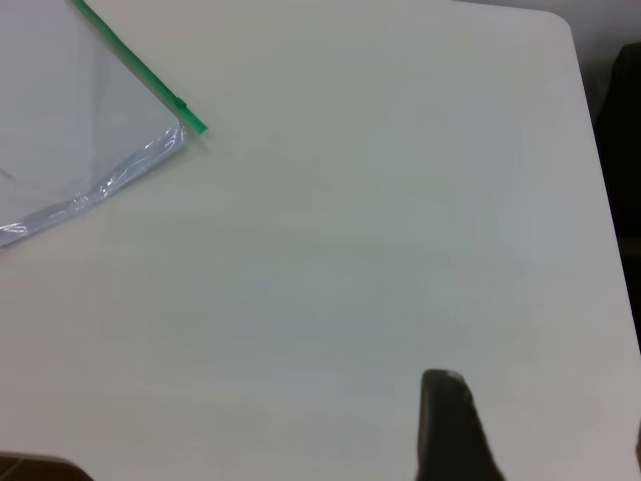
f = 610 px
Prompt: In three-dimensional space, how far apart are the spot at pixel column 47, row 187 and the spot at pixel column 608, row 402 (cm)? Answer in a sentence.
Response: Measured point to point, the spot at pixel column 47, row 187 and the spot at pixel column 608, row 402 are 51 centimetres apart.

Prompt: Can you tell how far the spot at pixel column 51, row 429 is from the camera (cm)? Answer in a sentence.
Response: From where the picture was taken, the spot at pixel column 51, row 429 is about 44 centimetres away.

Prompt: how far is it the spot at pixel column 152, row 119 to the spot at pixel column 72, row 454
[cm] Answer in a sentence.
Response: A straight line from the spot at pixel column 152, row 119 to the spot at pixel column 72, row 454 would be 32 centimetres long.

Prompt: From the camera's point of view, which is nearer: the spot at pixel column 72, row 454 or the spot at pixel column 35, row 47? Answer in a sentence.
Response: Of the spot at pixel column 35, row 47 and the spot at pixel column 72, row 454, the one nearer the lens is the spot at pixel column 72, row 454.

